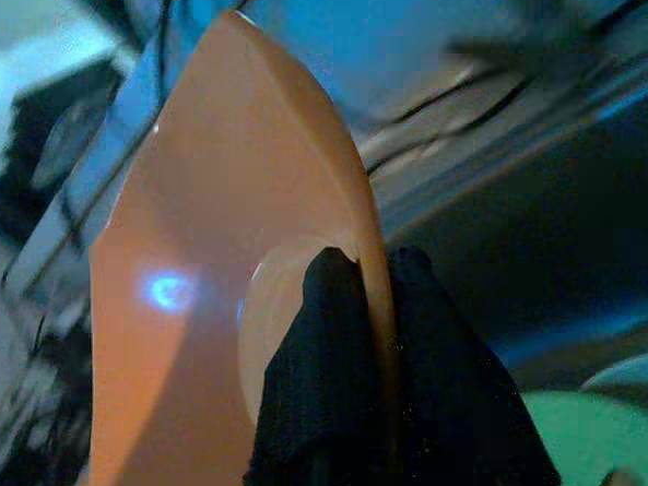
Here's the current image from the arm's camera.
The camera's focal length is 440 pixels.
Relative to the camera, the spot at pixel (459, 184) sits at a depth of 32.5 cm.
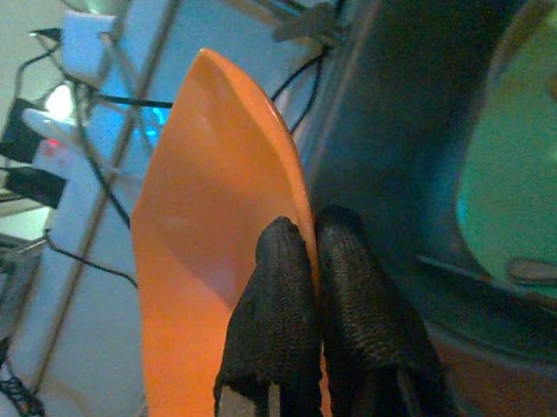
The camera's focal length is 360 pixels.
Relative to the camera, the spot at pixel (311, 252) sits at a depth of 8.2 cm.
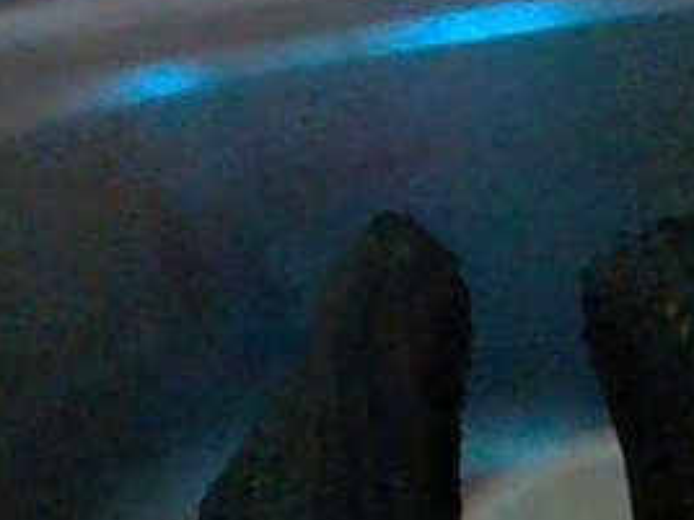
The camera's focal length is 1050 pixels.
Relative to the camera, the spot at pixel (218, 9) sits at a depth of 36.3 cm.
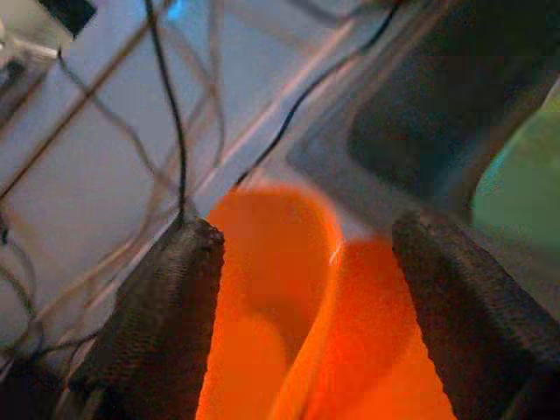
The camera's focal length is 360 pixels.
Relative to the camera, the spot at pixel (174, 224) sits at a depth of 46.8 cm.
